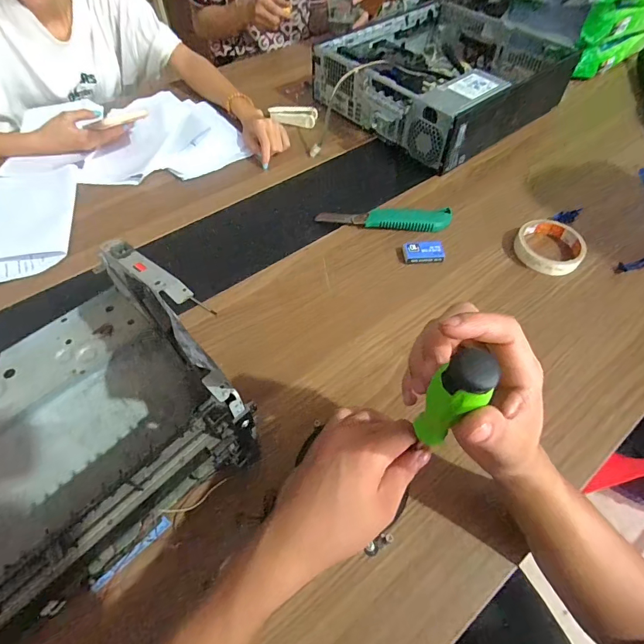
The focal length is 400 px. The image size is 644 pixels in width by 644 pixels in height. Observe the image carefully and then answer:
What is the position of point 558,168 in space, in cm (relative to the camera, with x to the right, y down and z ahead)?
(39.9, -25.9, 67.1)

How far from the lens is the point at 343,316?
509 mm

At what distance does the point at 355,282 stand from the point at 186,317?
22.2cm

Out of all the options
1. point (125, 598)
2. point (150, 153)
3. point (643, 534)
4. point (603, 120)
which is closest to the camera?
point (125, 598)

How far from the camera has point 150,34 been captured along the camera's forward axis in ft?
2.504

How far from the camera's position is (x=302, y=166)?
2.205ft

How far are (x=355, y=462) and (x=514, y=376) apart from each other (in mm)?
118

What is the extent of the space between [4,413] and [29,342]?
71 millimetres

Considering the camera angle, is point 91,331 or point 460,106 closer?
point 91,331

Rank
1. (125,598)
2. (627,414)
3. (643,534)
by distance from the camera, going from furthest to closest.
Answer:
(643,534)
(627,414)
(125,598)

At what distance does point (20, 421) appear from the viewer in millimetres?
332

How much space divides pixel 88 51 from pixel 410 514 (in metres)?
0.984

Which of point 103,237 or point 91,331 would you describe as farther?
point 103,237

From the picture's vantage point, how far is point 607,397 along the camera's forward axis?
18.41 inches

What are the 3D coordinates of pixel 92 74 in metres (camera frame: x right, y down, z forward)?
(-0.466, -0.502, 0.808)

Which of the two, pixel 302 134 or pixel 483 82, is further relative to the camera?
pixel 302 134

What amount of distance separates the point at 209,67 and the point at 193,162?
0.250m

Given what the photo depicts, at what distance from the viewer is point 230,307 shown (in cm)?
50.8

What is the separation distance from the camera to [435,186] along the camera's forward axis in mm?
652

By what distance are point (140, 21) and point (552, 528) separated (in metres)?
1.004

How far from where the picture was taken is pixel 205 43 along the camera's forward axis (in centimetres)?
112.8

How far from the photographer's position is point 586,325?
51.8cm

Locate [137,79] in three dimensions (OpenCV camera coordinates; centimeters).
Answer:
(-39.9, -52.4, 86.0)
